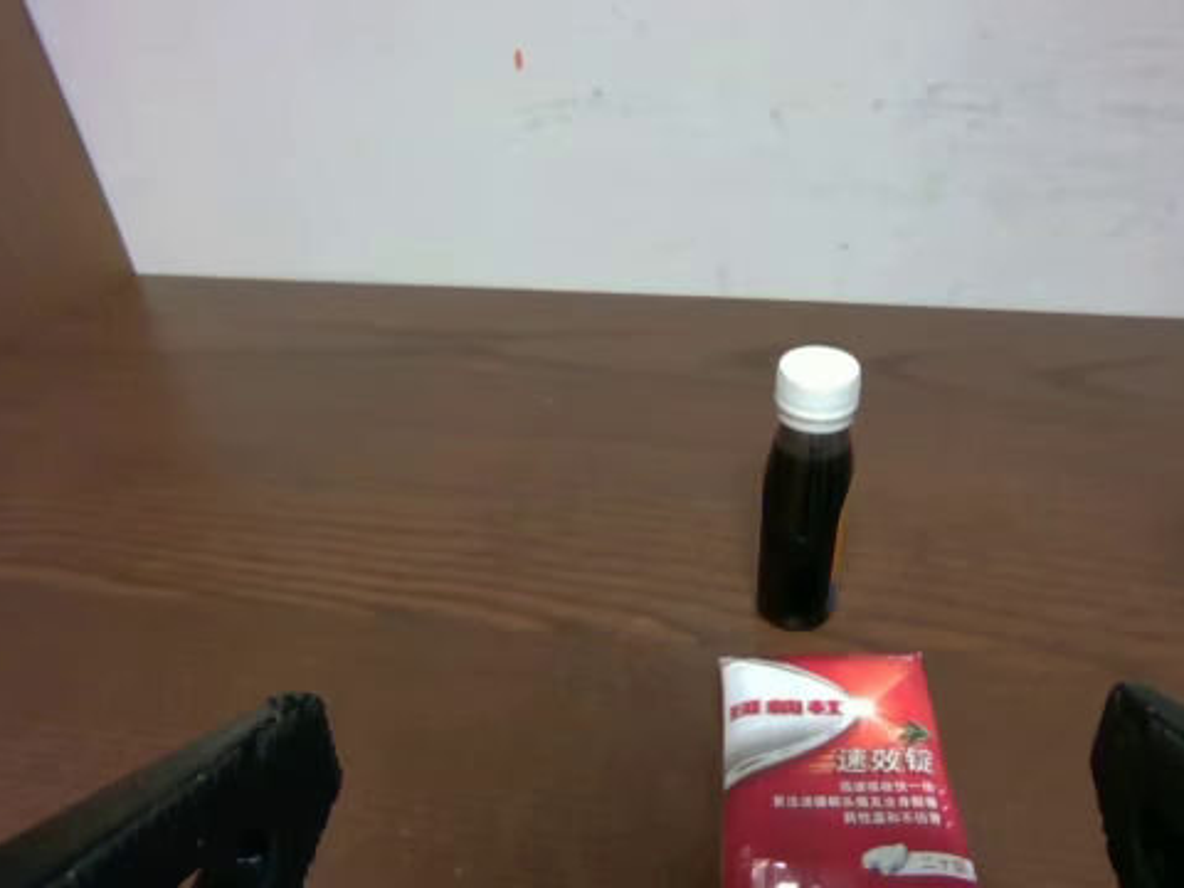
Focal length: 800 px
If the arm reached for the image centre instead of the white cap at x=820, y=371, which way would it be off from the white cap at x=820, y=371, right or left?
left
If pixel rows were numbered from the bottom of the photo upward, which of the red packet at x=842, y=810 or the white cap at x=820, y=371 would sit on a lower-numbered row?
the red packet
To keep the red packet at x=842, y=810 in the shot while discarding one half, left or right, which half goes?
left
